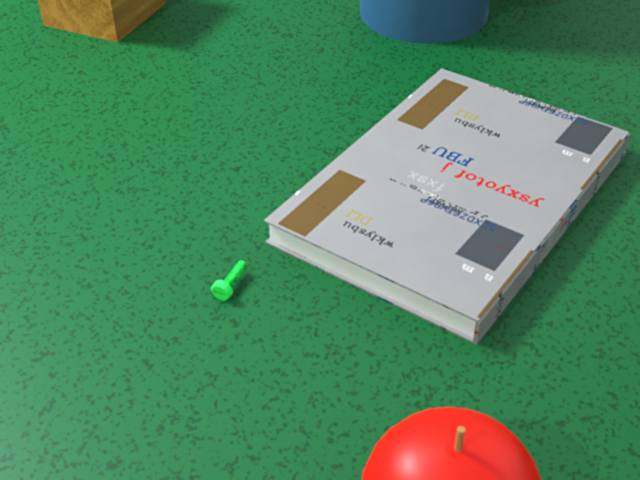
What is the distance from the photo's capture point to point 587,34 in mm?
605

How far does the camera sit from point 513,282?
41.1 centimetres

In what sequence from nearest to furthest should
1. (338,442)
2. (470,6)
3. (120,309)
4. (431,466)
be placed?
1. (431,466)
2. (338,442)
3. (120,309)
4. (470,6)

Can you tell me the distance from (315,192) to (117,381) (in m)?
0.138

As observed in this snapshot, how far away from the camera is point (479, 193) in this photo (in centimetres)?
45.6

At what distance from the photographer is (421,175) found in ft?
1.534

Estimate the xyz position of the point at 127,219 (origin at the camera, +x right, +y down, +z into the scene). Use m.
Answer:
(-0.099, -0.011, 0.467)

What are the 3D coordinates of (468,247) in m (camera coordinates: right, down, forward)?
(0.069, 0.004, 0.426)

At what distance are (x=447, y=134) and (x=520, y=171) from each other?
0.157 feet

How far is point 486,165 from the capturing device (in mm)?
473

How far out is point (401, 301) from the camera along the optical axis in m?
0.417

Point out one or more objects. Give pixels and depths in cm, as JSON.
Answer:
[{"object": "book", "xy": [450, 200], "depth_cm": 45.2}]

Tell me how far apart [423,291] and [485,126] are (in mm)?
136

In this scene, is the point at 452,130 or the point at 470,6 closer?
the point at 452,130

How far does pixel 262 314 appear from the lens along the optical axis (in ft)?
1.362

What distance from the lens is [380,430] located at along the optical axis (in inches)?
14.41

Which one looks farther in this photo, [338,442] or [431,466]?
[338,442]

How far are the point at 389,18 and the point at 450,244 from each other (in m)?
0.224
